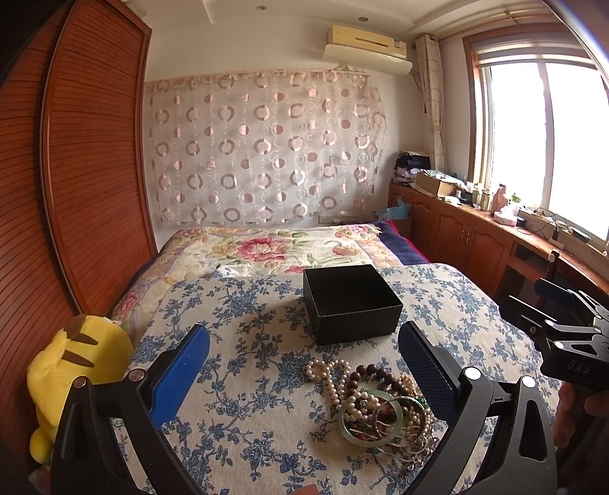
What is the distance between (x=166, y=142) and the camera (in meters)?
1.708

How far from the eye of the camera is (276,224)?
227.2cm

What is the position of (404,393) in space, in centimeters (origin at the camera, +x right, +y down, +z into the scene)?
(11.8, 15.8, 22.5)

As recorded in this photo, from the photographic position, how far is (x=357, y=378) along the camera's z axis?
0.259 meters

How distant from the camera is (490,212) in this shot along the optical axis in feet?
4.303

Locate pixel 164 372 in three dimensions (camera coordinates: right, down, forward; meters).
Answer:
(-0.051, 0.041, 0.067)

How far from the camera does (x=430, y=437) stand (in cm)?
17.1

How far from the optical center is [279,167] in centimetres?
204.0

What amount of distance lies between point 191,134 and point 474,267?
252.4 cm

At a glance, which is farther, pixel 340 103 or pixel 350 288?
pixel 340 103

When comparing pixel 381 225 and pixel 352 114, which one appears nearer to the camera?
pixel 381 225

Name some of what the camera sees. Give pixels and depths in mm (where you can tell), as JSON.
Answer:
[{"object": "open black box", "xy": [352, 302], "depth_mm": 399}, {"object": "yellow plush toy", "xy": [76, 365]}, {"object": "slatted wooden wardrobe", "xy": [87, 160]}, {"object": "blue-flowered cloth", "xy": [243, 365], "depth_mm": 285}, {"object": "pale green jade bangle", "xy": [371, 420]}]

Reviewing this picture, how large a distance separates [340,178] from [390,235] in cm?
96.4

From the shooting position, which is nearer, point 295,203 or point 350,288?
point 350,288

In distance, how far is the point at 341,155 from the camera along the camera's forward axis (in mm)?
2064

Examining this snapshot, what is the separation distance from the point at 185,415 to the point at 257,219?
83.25 inches

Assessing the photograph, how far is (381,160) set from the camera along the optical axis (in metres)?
2.152

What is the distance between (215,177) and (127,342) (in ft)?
5.958
